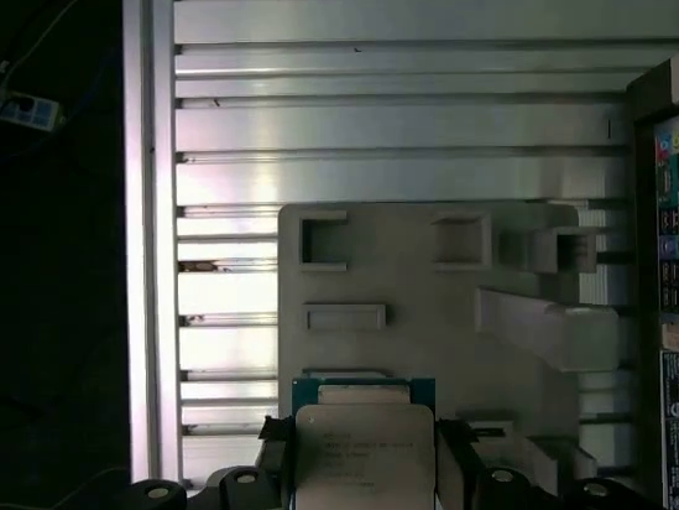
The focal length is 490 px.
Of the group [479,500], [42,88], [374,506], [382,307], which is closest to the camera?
[479,500]

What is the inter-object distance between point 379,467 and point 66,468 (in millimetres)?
1298

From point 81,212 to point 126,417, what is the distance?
500 millimetres

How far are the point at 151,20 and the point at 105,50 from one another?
0.957 metres

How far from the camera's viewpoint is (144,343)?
35.1cm

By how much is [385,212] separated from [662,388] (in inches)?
9.10

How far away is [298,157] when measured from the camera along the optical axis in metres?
0.357

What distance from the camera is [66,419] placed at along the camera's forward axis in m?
1.156

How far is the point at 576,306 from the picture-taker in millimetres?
224

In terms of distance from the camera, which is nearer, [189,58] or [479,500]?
[479,500]

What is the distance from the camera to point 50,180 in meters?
1.143

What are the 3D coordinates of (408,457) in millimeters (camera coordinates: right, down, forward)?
(20, 59, 144)

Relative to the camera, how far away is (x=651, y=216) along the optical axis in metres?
0.343

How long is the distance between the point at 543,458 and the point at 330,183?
9.33 inches

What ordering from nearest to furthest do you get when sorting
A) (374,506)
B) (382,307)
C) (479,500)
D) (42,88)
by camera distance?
(479,500)
(374,506)
(382,307)
(42,88)

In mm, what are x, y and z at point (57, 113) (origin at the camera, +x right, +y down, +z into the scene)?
(-666, -335, 1138)

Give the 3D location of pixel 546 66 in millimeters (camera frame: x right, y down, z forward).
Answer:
(153, -139, 359)

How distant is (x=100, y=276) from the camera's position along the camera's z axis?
45.27 inches

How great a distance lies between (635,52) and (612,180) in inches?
3.80

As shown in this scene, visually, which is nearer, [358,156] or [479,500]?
[479,500]

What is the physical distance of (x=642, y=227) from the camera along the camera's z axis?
0.343 m

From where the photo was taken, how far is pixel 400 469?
144mm

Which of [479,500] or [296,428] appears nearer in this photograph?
[479,500]
